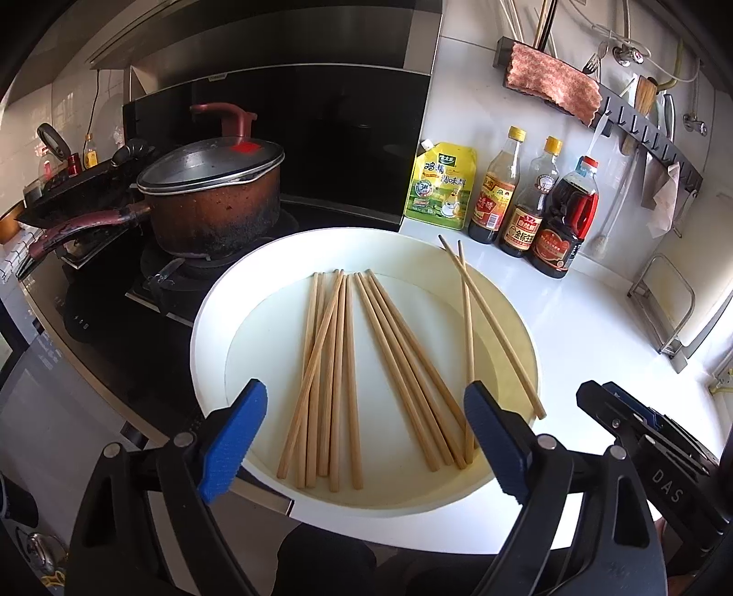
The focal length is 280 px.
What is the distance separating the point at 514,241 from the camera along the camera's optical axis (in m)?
0.493

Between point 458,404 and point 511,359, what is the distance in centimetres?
6.2

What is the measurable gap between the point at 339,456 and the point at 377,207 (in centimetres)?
46.3

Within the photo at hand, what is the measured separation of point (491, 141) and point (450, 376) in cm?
47.5

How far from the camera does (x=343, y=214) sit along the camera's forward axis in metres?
0.528

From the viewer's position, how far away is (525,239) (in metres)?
0.479

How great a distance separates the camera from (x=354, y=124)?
0.429 meters

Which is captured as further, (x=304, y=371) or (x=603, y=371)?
(x=603, y=371)

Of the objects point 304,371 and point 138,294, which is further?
point 138,294

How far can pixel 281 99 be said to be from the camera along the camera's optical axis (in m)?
0.416

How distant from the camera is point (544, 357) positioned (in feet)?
1.051

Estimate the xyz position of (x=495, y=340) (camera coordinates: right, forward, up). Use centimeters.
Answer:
(13.8, 27.4, -3.5)

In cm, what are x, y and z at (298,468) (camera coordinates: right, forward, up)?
(-4.8, 17.0, -11.3)

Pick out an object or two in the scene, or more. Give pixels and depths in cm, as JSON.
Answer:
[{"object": "chopsticks", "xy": [334, 380], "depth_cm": 23.2}, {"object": "round white basin", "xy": [206, 330], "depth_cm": 19.6}]

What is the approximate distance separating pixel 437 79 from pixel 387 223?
1.052ft

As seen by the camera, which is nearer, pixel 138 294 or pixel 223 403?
pixel 223 403

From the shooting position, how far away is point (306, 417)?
0.201 m

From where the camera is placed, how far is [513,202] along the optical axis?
0.474 m
